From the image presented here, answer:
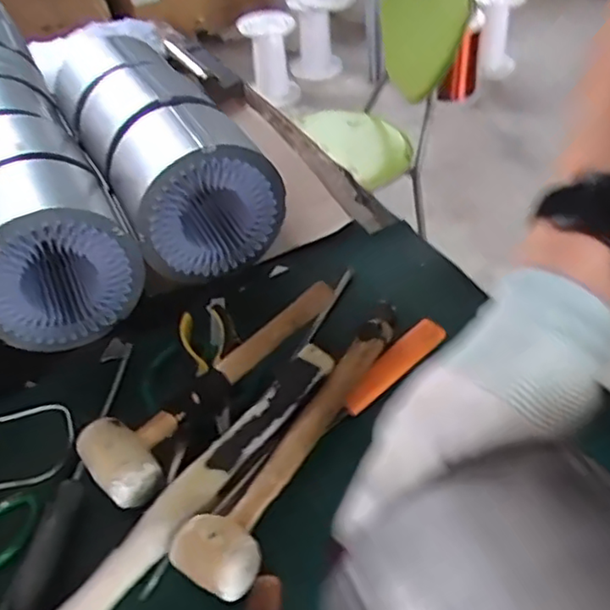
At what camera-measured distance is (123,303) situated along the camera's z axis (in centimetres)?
66.3

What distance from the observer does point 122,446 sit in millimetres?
512

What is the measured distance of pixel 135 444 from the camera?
51.5cm

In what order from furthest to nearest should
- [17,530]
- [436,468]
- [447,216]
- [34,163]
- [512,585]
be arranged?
[447,216] → [34,163] → [17,530] → [436,468] → [512,585]

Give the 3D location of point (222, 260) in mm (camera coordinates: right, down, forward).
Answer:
(-90, -48, 700)

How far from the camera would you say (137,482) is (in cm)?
49.1

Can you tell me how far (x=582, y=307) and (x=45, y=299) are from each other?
502 millimetres

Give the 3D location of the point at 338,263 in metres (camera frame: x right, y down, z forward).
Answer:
(0.036, -0.044, 0.691)

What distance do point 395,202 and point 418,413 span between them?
1.29 metres

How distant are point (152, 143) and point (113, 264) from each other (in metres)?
0.16

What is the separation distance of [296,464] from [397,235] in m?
0.31

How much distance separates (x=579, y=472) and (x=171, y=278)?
48.5cm

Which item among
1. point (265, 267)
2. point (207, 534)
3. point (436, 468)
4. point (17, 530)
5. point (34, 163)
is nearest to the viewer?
point (436, 468)

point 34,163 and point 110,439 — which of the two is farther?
point 34,163

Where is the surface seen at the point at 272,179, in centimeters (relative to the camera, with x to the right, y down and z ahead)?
(-3.4, -12.9, 66.0)

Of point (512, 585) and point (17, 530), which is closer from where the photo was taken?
point (512, 585)

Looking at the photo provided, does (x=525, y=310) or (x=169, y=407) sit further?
(x=169, y=407)

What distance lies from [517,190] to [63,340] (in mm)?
1970

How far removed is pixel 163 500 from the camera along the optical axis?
1.533 ft

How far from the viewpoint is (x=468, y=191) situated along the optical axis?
2209 millimetres

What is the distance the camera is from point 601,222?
29.6 centimetres

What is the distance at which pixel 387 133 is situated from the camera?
1713 mm

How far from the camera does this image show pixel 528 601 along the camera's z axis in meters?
0.22
